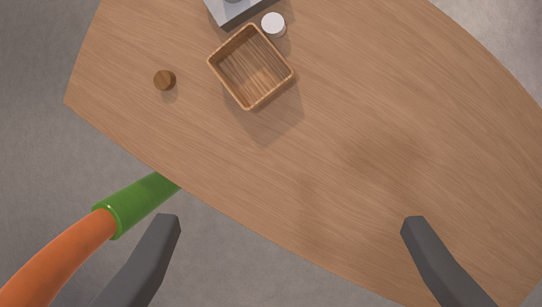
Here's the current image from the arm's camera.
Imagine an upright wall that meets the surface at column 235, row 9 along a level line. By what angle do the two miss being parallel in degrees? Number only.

90

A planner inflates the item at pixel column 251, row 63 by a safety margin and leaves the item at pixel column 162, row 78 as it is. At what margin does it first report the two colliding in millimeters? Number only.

77

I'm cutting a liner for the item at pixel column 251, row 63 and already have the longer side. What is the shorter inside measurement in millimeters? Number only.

82

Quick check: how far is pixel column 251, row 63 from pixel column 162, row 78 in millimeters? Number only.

148

